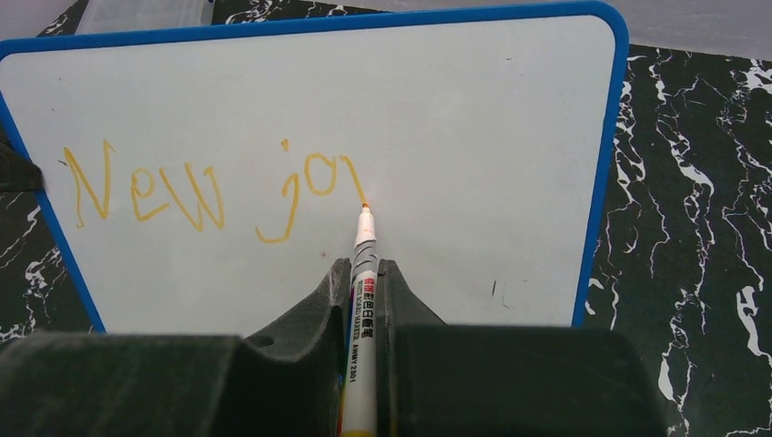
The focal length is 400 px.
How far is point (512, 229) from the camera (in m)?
0.209
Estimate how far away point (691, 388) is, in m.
0.261
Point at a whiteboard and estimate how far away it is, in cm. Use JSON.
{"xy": [223, 123], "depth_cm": 18.8}
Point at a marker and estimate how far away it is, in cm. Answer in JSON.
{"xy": [358, 418], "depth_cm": 8.0}
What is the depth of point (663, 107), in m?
0.386
